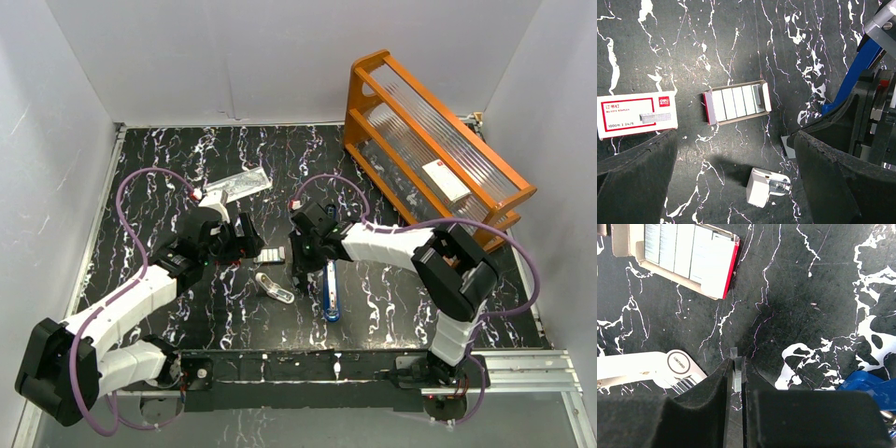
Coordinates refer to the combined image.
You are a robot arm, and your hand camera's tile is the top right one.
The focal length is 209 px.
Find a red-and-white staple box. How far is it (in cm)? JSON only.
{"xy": [634, 115], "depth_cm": 19.2}
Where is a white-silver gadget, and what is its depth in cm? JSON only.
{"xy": [767, 187], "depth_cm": 19.3}
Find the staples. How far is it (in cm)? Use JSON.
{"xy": [738, 102], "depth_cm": 24.5}
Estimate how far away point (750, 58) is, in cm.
25.7
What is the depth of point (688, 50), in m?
0.23
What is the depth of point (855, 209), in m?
0.07
